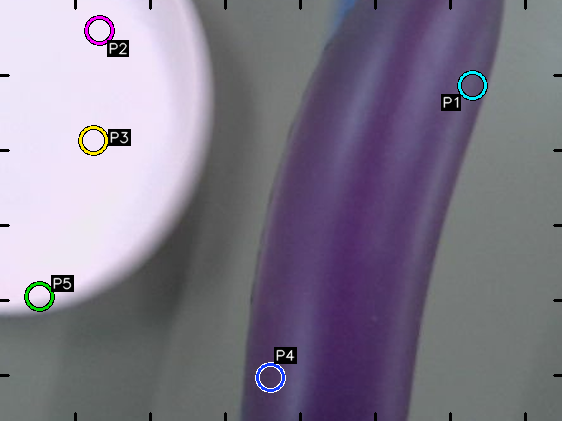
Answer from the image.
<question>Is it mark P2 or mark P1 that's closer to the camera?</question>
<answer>mark P1</answer>
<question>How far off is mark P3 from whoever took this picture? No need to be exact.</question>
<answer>28 cm</answer>
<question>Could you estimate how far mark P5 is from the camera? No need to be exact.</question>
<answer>27 cm</answer>
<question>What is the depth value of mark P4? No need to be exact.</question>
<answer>9 cm</answer>
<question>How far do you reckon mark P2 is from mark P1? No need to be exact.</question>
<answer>23 cm</answer>
